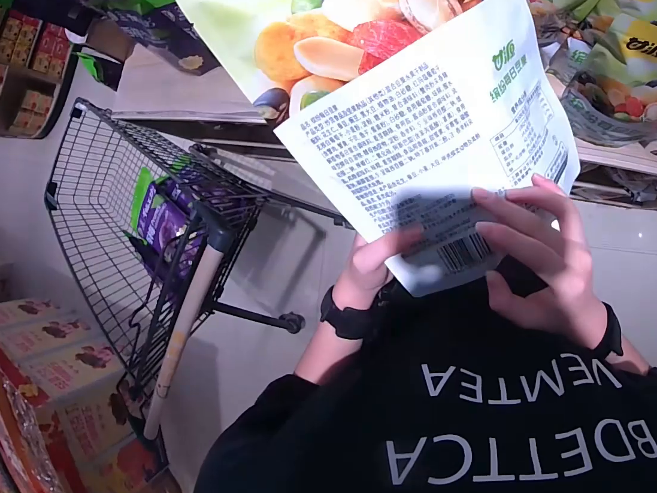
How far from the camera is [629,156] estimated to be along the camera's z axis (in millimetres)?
470

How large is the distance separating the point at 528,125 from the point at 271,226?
1.363 metres

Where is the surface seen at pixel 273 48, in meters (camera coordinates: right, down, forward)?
(-0.037, -0.113, 0.192)

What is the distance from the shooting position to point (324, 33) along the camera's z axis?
18.4 cm

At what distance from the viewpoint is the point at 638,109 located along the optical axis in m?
0.306

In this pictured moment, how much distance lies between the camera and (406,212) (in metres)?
0.261

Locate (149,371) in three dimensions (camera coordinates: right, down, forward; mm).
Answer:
(-402, 278, 709)

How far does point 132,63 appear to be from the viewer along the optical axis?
751 mm

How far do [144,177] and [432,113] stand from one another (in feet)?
2.900

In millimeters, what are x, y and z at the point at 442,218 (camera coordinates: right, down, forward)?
(83, -20, 261)

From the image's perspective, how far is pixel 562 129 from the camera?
0.258m

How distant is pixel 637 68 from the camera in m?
0.245

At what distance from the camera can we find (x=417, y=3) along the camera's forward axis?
177mm

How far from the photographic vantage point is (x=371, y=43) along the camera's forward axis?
7.30 inches

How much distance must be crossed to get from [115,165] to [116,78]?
0.459m

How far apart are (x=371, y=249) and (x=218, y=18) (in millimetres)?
194

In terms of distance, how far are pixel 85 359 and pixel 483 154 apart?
200.4cm
